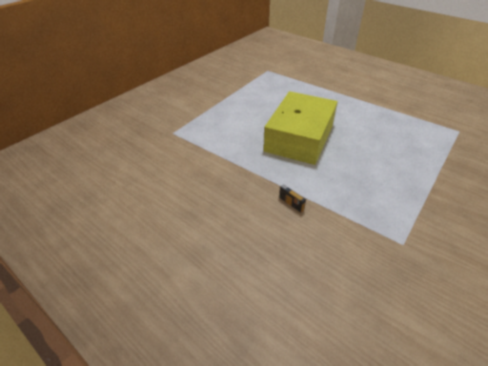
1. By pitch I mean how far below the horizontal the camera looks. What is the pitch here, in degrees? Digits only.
44
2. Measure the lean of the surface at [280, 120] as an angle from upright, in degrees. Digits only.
90
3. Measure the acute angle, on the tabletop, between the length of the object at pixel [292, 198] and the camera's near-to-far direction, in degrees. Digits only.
43
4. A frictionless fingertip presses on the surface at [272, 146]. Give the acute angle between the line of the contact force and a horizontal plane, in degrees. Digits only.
0
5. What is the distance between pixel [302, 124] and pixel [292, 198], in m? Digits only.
0.191
